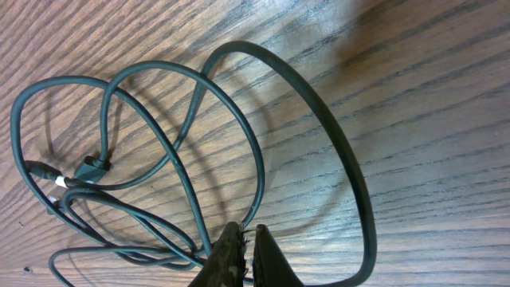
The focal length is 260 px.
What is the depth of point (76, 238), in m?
0.238
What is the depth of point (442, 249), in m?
0.121
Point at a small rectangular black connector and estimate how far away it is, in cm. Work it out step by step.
Location: (92, 168)
Endpoints: (79, 165), (104, 174)
Size in the image = sqrt((104 - 79)^2 + (174 - 165)^2) = 27 px
Real size: about 1.6 cm
Distance from the camera = focal length * real size / size in the image = 260 * 1.6 / 27 = 15.4 cm
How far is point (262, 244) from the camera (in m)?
0.076
